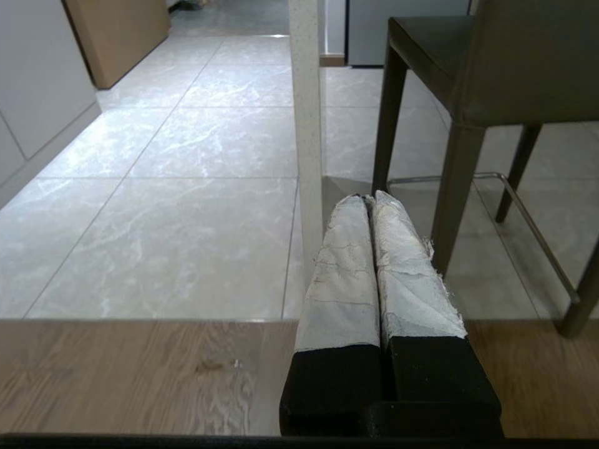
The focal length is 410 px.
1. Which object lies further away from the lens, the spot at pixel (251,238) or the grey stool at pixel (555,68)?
The spot at pixel (251,238)
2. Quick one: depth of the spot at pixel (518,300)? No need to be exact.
97 cm
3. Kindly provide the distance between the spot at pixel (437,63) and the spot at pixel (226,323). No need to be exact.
72 cm
